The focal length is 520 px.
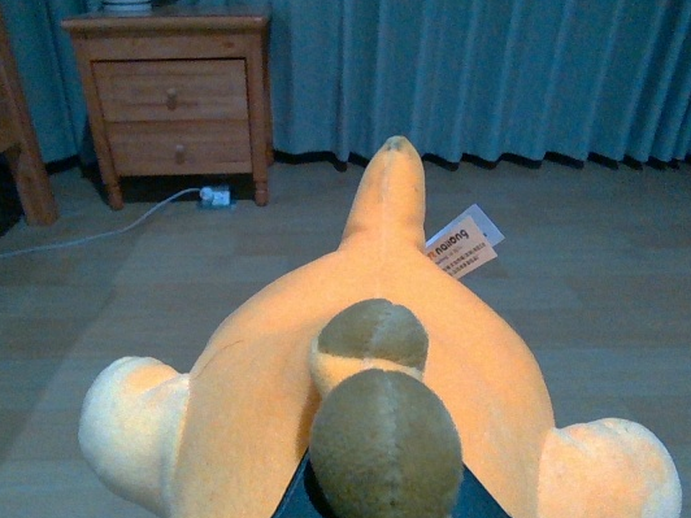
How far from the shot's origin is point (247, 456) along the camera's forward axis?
0.114 meters

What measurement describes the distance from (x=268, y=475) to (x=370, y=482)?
0.051 meters

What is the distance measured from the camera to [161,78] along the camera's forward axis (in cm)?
132.5

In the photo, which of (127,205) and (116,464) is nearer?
(116,464)

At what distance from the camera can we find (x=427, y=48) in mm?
1593

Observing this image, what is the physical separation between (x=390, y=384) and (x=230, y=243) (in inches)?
48.66

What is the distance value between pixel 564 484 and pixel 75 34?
57.49 inches

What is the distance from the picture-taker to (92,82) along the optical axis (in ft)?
4.287

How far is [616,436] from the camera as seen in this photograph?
6.16 inches

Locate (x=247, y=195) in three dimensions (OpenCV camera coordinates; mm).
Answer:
(-290, -187, 1525)

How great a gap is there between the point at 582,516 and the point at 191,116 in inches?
55.18

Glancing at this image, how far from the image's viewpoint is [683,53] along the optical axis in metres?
1.604

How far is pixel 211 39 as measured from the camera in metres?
1.297

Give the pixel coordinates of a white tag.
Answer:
(463, 244)

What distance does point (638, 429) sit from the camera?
0.161 metres

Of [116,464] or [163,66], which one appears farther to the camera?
[163,66]

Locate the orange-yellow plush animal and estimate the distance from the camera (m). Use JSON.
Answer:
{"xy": [255, 394], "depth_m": 0.127}

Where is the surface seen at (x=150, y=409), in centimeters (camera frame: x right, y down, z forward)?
(-6.2, 4.8, 15.8)

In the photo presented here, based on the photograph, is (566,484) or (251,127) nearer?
(566,484)
